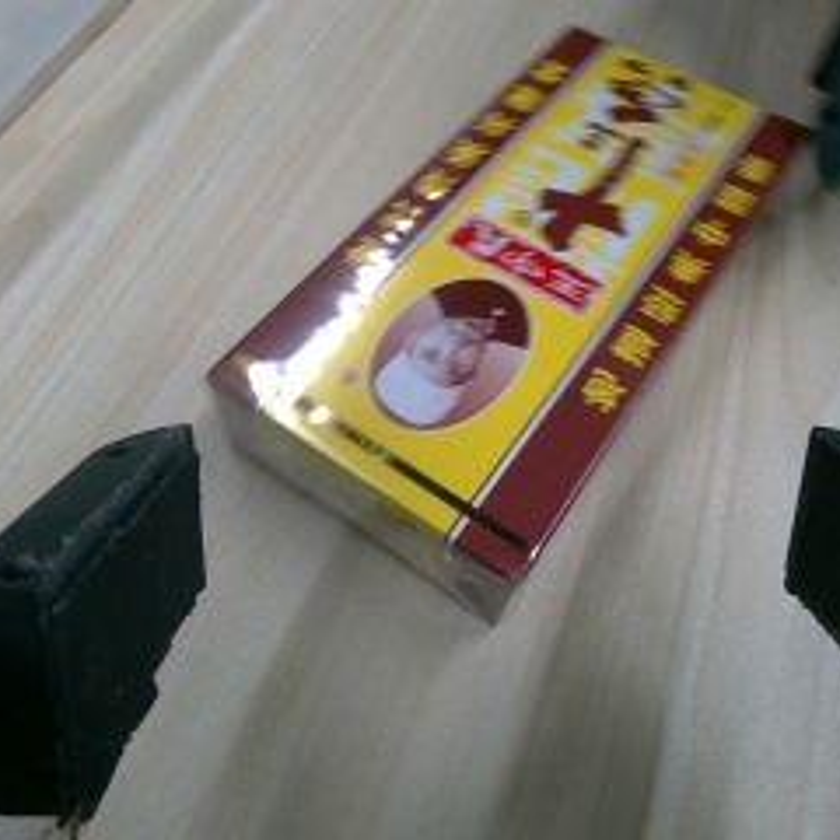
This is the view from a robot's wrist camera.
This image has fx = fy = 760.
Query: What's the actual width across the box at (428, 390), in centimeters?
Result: 5.7 centimeters.
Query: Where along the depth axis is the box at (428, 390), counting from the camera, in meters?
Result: 0.122 meters.
